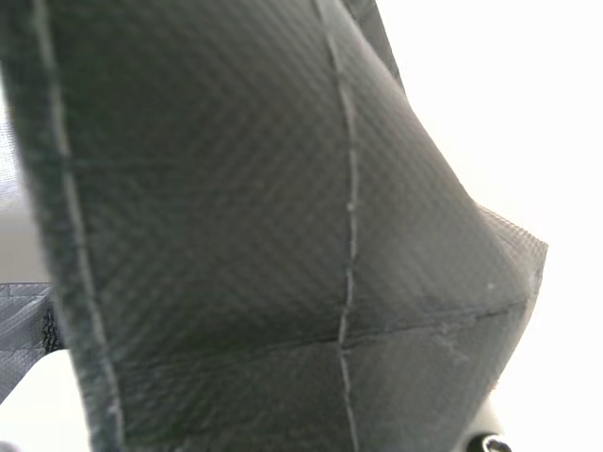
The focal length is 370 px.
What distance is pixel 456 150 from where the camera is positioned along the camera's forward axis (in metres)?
0.423

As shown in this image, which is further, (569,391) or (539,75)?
(539,75)

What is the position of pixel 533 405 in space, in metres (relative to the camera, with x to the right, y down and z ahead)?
(0.202, 0.157, 0.320)

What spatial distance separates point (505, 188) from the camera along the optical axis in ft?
1.277

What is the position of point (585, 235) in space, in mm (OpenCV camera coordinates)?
(269, 10, 348)

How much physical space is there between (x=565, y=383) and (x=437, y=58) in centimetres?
33.2

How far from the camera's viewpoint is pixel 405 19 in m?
0.339

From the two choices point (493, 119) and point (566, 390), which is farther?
point (493, 119)

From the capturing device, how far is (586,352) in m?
0.319

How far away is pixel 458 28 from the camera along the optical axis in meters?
0.355

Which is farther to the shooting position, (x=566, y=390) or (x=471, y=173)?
(x=471, y=173)

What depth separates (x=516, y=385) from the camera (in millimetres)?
330

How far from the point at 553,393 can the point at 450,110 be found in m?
0.312

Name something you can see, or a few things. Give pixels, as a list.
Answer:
- gray emart bag (226, 235)

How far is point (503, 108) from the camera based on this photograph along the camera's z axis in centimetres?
41.9

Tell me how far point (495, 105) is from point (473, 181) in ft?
0.321

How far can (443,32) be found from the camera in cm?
35.7

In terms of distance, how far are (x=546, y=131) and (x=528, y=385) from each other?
26.0cm
